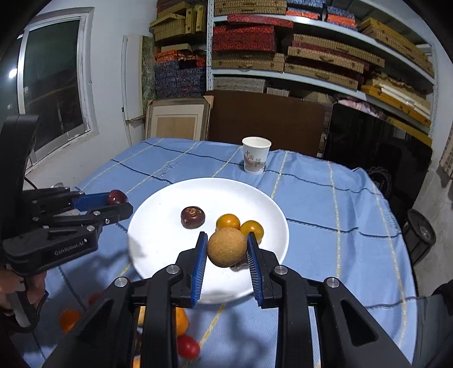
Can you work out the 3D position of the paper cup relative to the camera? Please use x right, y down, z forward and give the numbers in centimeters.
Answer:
(6.6, -11.2, 40.3)
